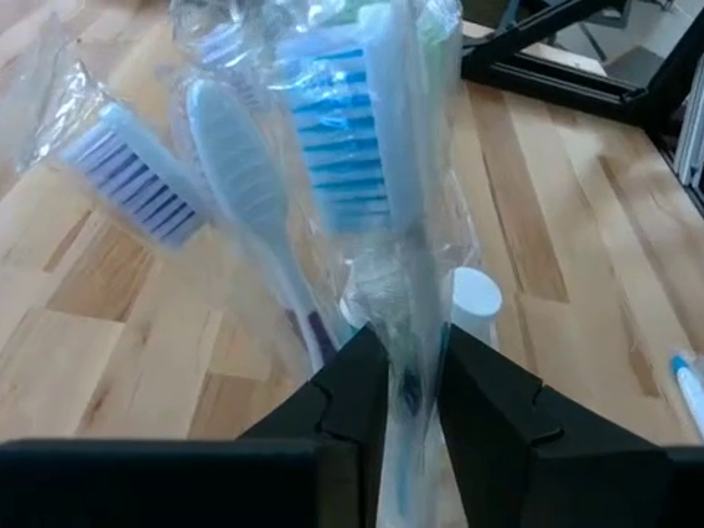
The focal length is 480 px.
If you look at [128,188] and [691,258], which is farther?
[691,258]

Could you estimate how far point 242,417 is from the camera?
22.0 cm

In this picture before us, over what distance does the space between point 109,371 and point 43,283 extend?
6.3 centimetres

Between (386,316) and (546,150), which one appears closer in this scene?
(386,316)

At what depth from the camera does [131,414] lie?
210mm

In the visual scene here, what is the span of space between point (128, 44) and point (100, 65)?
0.043 m

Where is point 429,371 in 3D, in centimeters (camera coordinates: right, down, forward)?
(1.7, 2.4, 10.3)

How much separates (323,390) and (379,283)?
36 mm

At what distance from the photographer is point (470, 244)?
1.081ft

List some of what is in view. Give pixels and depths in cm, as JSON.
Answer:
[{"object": "wrapped blue toothbrush", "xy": [365, 147], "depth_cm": 9.2}]

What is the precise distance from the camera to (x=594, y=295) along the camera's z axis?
0.331 metres

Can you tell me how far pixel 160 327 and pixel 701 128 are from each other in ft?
1.809

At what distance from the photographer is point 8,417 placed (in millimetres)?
199

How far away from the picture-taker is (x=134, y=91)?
36.5cm

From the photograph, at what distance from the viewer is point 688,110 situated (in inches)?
19.35

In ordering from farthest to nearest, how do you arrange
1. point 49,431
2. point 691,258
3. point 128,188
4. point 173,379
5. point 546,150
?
point 546,150 → point 691,258 → point 173,379 → point 49,431 → point 128,188

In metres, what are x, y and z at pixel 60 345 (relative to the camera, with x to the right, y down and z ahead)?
(-0.135, 0.038, 0.224)

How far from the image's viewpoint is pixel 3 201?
10.71 inches
